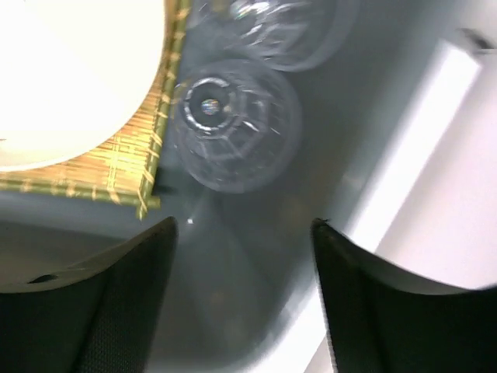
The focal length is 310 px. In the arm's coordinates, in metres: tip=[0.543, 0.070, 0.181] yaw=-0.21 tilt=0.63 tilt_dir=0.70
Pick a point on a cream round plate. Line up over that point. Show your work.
Cream round plate: pixel (80, 61)
Spot straight below the gripper: (183, 149)
Error right in the image ≈ -0.067 m
Error up in the image ≈ 0.074 m
Image right, in the arm's axes = (cos(yaw), sin(yaw)) = (cos(-0.21), sin(-0.21)) = (0.978, -0.208)
Image up, in the arm's axes = (-sin(yaw), cos(yaw)) = (0.208, 0.978)
Move = error right × image right + error up × image up = -0.067 × (0.978, -0.208) + 0.074 × (0.208, 0.978) = (-0.050, 0.086) m
Goal = tip + move = (0.543, 0.070) + (-0.050, 0.086) = (0.493, 0.156) m
Length of the move = √((-0.050)² + 0.086²) = 0.099 m
Already lined up (within 0.02 m)? 0.099 ≥ 0.02, so no
